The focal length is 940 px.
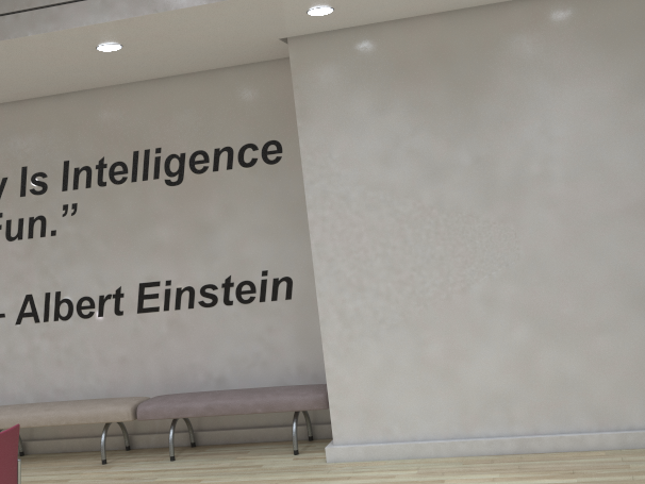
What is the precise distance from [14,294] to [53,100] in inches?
77.5

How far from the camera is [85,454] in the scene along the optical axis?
914cm

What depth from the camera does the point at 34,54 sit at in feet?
23.8

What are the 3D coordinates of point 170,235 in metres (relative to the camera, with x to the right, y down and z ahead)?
(-1.44, -0.06, 9.01)

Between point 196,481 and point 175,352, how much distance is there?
1.70m

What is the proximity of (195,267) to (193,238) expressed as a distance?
10.8 inches

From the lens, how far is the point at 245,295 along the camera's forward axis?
8.85 m

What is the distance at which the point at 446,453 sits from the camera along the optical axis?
7516 mm

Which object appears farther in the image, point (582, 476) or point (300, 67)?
point (300, 67)

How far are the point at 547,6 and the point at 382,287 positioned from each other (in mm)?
2516

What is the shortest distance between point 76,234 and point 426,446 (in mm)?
4051

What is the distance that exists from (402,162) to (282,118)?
1586 millimetres

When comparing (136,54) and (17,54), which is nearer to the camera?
(17,54)

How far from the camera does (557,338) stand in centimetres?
732

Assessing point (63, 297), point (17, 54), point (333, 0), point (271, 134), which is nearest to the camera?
point (333, 0)

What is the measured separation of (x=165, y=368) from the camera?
9.09 m

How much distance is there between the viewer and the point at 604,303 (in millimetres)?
7215

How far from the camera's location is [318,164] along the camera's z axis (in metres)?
7.73

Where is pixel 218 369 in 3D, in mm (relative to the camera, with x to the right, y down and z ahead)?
(-988, 1217, 8958)

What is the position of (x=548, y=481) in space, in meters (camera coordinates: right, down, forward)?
(1.59, 1.68, 6.57)

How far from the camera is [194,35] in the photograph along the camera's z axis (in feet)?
23.7

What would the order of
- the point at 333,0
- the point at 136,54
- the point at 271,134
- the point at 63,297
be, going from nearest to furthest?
the point at 333,0 < the point at 136,54 < the point at 271,134 < the point at 63,297

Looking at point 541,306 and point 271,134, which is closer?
point 541,306
